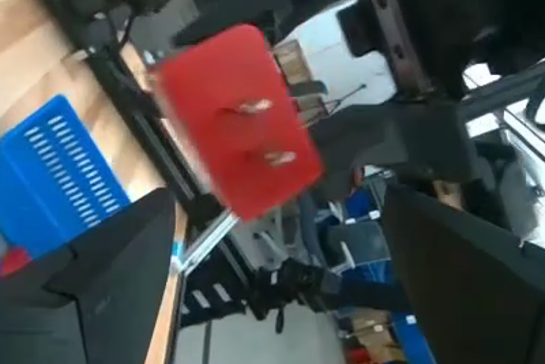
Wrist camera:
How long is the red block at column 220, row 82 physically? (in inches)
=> 1.9 in, roughly.
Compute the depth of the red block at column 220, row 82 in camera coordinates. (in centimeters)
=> Somewhere near 11.3 cm.
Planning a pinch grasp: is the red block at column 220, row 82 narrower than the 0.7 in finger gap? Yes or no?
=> no
